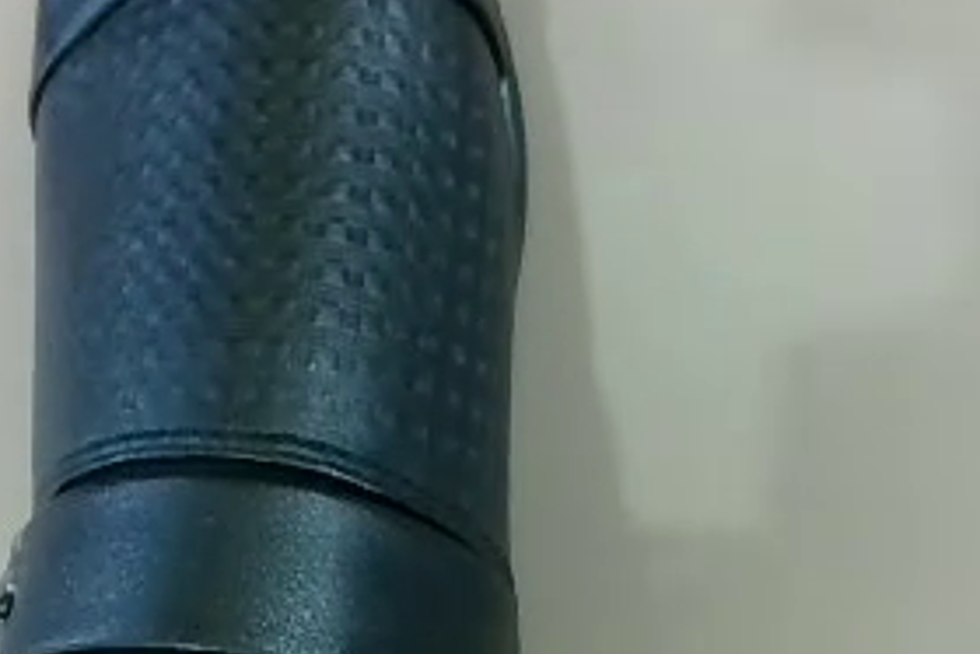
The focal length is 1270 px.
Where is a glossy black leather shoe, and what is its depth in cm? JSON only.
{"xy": [257, 610], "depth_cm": 14.9}
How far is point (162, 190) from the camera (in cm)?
16.9
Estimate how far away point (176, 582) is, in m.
0.151
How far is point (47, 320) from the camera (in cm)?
18.2
